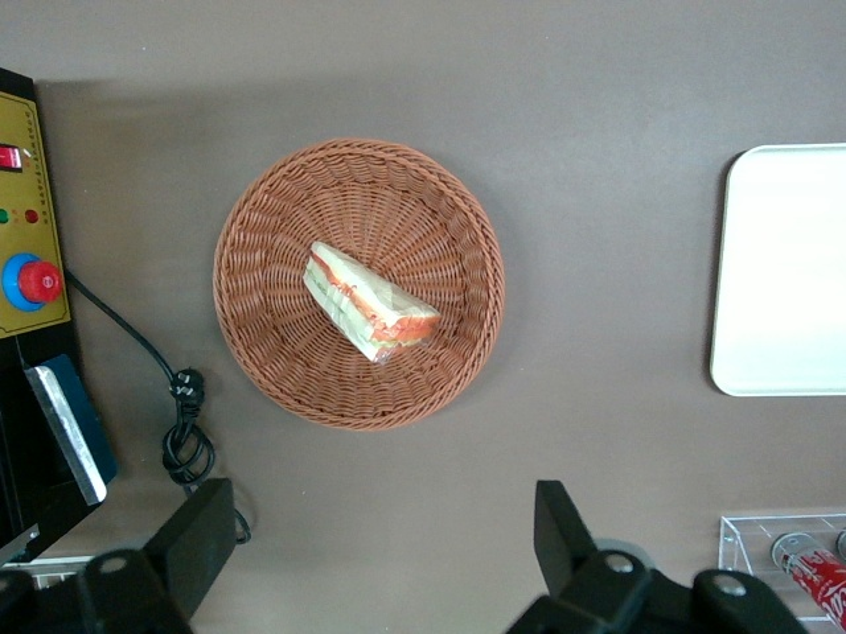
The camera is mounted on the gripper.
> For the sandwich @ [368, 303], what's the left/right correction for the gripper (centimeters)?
left 3.8 cm
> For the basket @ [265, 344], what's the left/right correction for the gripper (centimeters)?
left 15.9 cm
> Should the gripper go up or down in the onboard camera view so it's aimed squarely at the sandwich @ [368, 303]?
up
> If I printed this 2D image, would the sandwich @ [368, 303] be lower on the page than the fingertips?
no
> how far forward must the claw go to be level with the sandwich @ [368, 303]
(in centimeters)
30.4 cm
